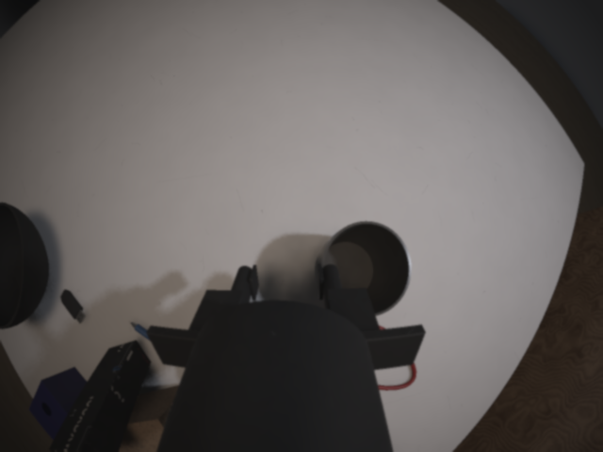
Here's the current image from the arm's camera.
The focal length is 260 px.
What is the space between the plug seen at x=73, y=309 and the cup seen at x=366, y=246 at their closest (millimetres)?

261

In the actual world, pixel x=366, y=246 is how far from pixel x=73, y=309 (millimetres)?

334

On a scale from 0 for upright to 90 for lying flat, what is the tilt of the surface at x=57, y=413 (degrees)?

90

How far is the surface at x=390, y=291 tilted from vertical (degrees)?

2

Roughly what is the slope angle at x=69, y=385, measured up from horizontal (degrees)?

90

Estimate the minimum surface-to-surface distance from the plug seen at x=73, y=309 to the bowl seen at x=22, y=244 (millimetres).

24

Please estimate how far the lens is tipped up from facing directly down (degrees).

12

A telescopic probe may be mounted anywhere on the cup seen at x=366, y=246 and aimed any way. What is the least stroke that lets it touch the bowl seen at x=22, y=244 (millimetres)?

295

